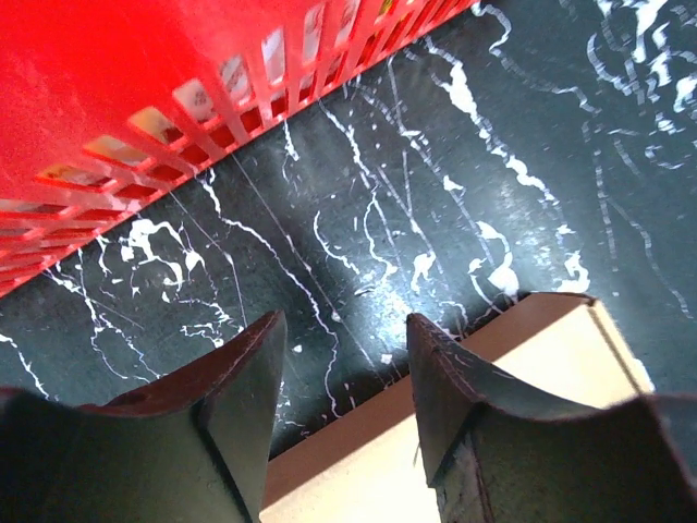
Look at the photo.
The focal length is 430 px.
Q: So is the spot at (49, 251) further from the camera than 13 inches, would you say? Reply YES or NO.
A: NO
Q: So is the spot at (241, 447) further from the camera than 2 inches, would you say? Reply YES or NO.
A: YES
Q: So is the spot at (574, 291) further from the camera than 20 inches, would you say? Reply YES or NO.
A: NO
